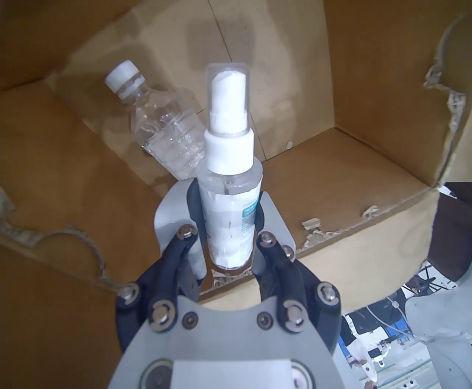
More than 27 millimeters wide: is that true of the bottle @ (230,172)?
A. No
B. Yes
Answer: B
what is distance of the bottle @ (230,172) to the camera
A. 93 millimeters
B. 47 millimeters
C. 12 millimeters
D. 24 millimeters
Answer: A
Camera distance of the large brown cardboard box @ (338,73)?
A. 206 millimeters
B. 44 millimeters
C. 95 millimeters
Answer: A
